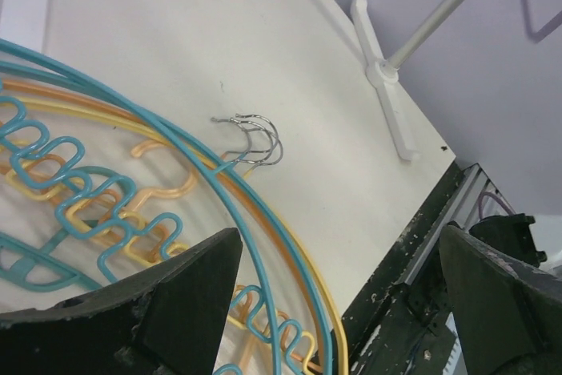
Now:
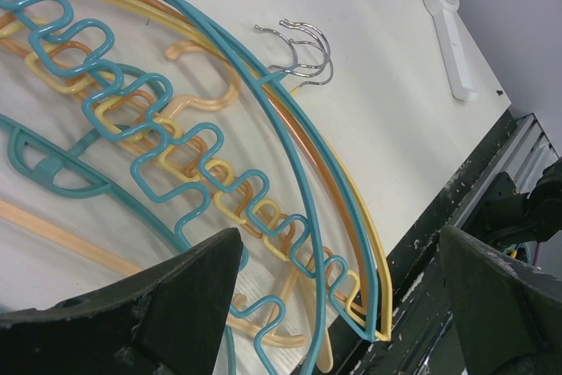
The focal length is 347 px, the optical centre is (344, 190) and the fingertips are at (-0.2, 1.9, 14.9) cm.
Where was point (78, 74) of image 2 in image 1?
[52, 184]
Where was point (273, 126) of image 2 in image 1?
[226, 208]
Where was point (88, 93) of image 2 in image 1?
[60, 199]
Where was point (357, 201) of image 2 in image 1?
[309, 266]
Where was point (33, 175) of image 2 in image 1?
[7, 274]
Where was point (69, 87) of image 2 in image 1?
[43, 195]
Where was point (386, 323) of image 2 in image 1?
out of view
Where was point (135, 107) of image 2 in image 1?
[103, 204]
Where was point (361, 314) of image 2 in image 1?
[318, 372]
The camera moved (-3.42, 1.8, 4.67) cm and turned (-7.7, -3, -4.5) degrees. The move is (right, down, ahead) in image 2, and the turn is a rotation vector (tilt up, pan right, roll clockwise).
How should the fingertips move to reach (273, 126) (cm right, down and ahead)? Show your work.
Match in image 1: (226, 208)
Lens distortion: small
Without the rotation = (226, 208) rotated by (7.7, 3, 4.5) degrees = (246, 153)
Shift in x = 246 − 273 = -27 px
Pixels from centre = 246 − 344 = -98 px
Depth = (focal length × move right − pixels from centre × move ahead) / shift = (347 × (-3.42) − (-98) × 4.67) / (-27) = (-1186.74 − (-457.66)) / (-27) = -729.08 / (-27) = 27.0 cm
Right of the camera = (x − centre x) × depth / focal length = (273 − 344) × 27.0 / 347 = -5.5 cm
Down from the camera = (y − centre y) × depth / focal length = (126 − 190) × 27.0 / 347 = -5.0 cm
From the fingertips = (right, down, depth) − fingertips = (-5.5, -5.0, 27.0) − (-0.2, 1.9, 14.9) = (-5.3, -6.9, 12.1) cm
Would closing now pinch that exact spot? no
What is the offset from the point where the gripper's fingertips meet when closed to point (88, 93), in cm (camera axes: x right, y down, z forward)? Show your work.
Match in image 1: (60, 199)
Lens distortion: small
Without the rotation = (60, 199) rotated by (7.7, 3, 4.5) degrees = (89, 132)
Shift in y = 132 − 93 = 39 px
Pixels from centre = 132 − 190 = -58 px
Depth = (focal length × move down − pixels from centre × move ahead) / shift = (347 × 1.8 − (-58) × 4.67) / 39 = (624.6 − (-270.86)) / 39 = 895.46 / 39 = 23.0 cm
Right of the camera ≈ -17.2 cm
Down from the camera ≈ -6.5 cm
From the fingertips = (right, down, depth) − fingertips = (-17.2, -6.5, 23.0) − (-0.2, 1.9, 14.9) = (-17.0, -8.4, 8.1) cm
Would closing now pinch that exact spot? no
